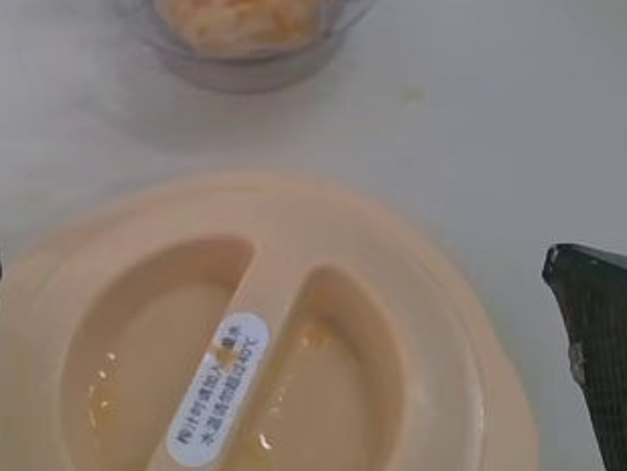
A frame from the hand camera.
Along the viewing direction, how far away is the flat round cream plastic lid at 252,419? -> ~0.182 meters
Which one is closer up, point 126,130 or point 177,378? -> Point 177,378
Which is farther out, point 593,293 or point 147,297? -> Point 147,297
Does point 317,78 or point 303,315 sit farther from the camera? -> Point 317,78
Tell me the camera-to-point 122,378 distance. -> ~0.191 meters
